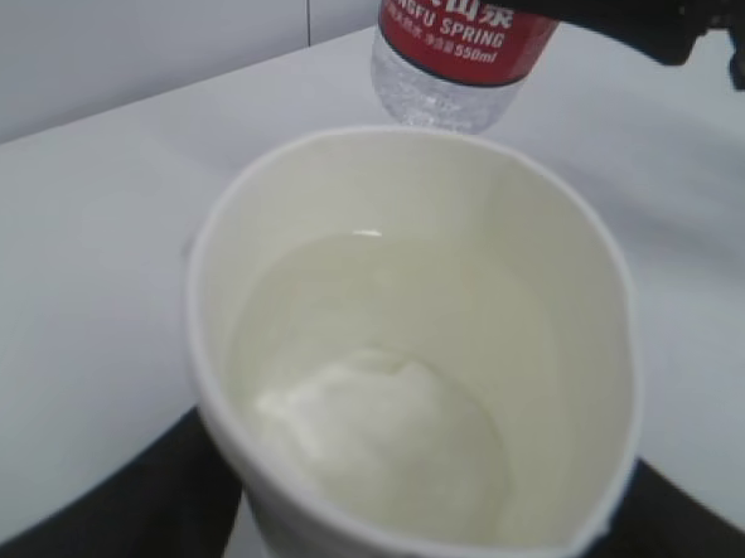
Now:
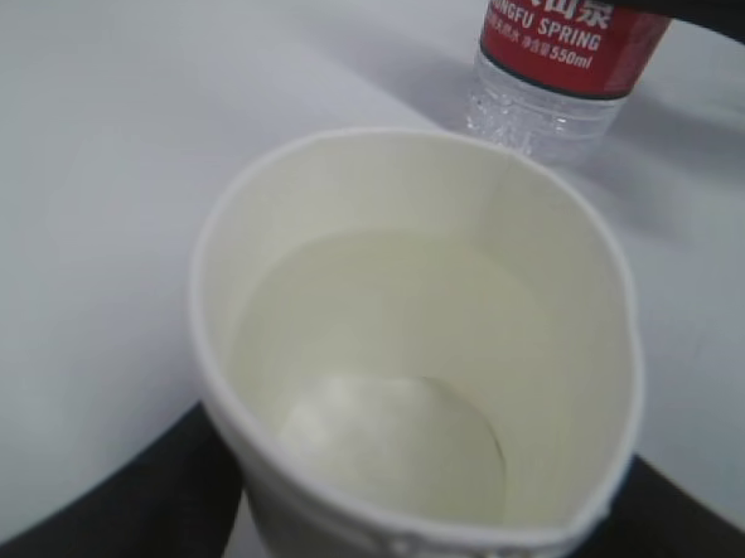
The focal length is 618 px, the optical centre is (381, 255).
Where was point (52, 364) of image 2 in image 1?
hidden
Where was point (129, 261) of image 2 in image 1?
[180, 401]
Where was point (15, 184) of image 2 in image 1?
[86, 332]
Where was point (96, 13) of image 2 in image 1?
[134, 143]
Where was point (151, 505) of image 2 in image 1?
on the gripper
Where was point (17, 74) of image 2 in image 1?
[75, 217]
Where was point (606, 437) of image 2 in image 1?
on the gripper
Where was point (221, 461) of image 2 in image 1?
on the gripper
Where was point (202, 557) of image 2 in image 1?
on the gripper
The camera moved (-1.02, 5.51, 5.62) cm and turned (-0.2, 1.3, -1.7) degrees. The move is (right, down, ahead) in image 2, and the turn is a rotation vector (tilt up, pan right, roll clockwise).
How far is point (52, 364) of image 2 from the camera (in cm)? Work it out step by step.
In image 1: hidden, so can't triangulate
Depth by eye ≈ 16.7 cm
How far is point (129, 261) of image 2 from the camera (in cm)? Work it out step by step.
In image 1: (180, 401)
Lens distortion: small
Corrected for the turn = (180, 401) rotated by (0.2, -1.3, 1.7) degrees = (160, 394)
Shift in y = 394 − 261 = 133 px
Pixels from centre = 394 − 255 = 139 px
Depth = (focal length × move down − pixels from centre × move ahead) ÷ shift = (618 × 5.51 − 139 × 5.62) ÷ 133 = (3405.18 − 781.18) ÷ 133 = 2624 ÷ 133 = 19.7 cm
